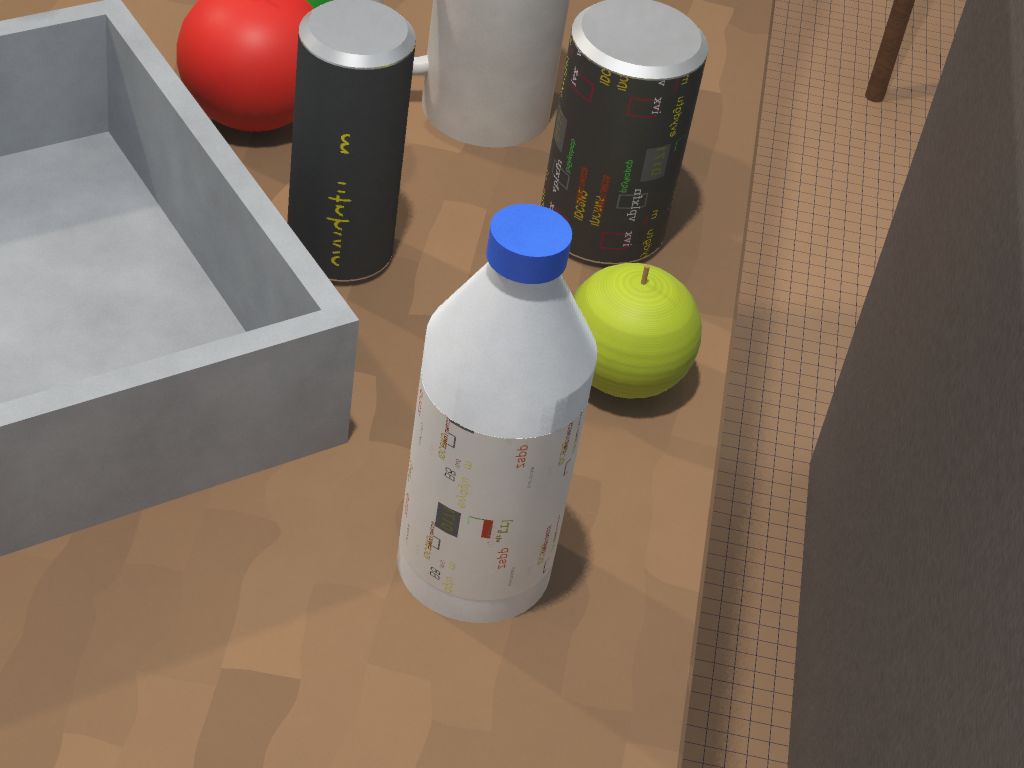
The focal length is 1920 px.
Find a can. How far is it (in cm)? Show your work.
Position in the image: (623, 126)
Edges: (556, 116), (685, 146)
Apparent size = √((685 - 556)² + (146 - 116)²) = 132 px
Physical size ≈ 6.5 cm
Distance from the camera = focal length × physical size / apparent size = 1920 × 6.5 / 132 = 94.5 cm
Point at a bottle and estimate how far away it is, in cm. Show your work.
Position in the image: (497, 426)
Edges: (417, 399), (582, 426)
Apparent size = √((582 - 417)² + (426 - 399)²) = 167 px
Physical size ≈ 6.5 cm
Distance from the camera = focal length × physical size / apparent size = 1920 × 6.5 / 167 = 74.7 cm
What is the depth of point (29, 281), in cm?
91.1
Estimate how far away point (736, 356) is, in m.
2.357
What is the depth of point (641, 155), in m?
0.926
